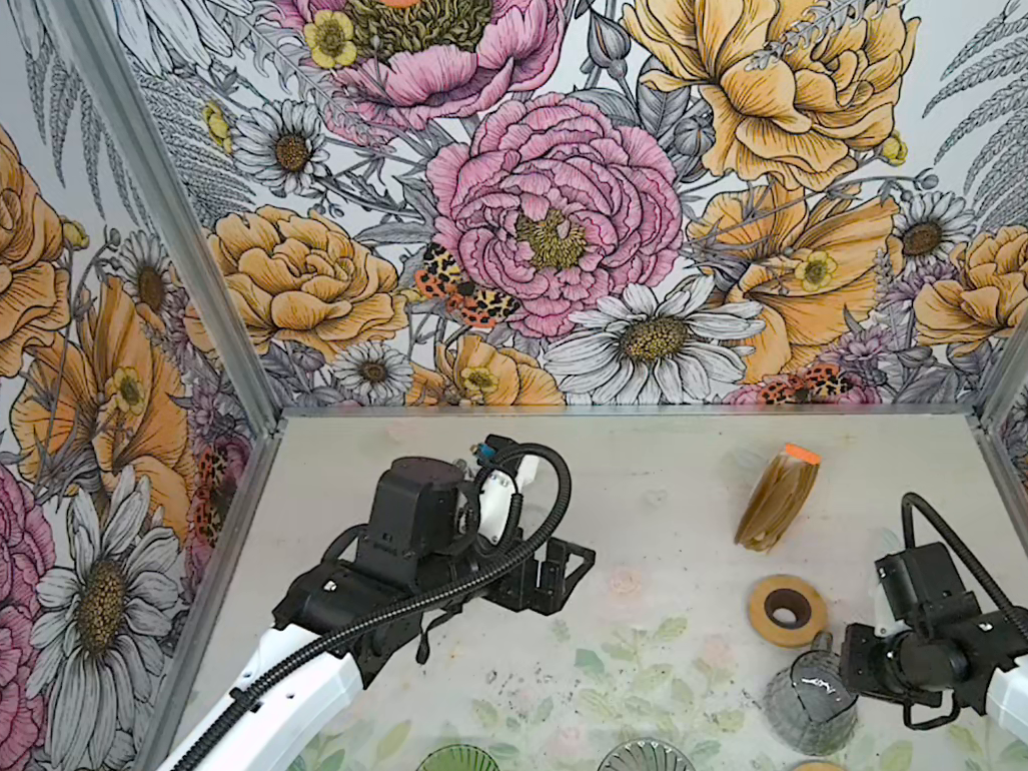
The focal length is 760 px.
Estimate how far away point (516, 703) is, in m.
0.926
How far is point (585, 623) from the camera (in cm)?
98.9
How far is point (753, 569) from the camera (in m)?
1.072
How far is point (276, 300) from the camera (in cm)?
113.4
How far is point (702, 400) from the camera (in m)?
1.289
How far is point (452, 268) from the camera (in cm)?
109.0
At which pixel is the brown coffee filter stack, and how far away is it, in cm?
(779, 493), 104.7 cm
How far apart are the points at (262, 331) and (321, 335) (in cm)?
8.8
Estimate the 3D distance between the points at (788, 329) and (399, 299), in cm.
59.0
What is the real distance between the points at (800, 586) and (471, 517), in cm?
51.5
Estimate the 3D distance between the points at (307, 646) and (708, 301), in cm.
82.8
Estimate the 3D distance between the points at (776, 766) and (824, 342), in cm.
65.2
